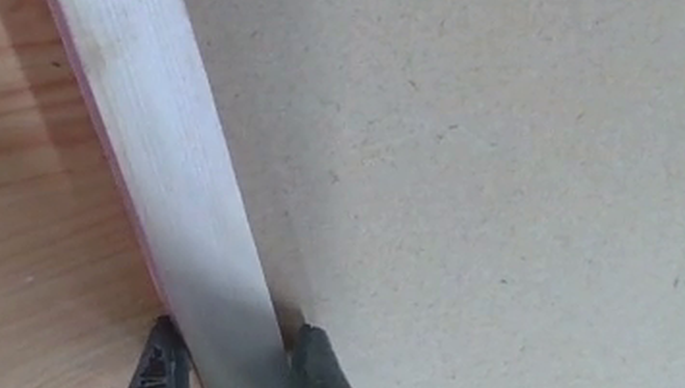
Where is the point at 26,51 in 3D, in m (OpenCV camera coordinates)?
(-0.045, -0.021, 0.117)

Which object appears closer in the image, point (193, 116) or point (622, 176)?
point (193, 116)

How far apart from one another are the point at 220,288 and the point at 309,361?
27 mm

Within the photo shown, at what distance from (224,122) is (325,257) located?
0.035 m

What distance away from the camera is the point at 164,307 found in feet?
0.469

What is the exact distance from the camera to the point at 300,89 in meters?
0.137

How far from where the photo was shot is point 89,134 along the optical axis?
0.415ft

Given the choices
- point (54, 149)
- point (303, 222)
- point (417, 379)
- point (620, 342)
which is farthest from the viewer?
point (620, 342)

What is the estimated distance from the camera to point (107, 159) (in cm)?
12.7

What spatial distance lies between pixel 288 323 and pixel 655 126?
85 mm

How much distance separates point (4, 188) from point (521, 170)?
3.78 inches

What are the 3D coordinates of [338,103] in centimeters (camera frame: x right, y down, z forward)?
(-0.1, -1.5, 14.1)

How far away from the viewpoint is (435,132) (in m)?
0.153

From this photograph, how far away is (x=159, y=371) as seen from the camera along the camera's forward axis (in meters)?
0.115

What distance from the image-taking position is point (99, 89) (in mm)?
118

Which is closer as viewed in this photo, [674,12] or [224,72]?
[224,72]

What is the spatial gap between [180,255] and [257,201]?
1.7 cm

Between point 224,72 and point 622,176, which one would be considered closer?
point 224,72

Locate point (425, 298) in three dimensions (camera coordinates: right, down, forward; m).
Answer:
(0.016, 0.021, 0.169)

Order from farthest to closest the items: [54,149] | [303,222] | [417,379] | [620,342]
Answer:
[620,342], [417,379], [303,222], [54,149]

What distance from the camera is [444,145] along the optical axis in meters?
0.155

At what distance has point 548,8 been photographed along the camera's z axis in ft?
0.500
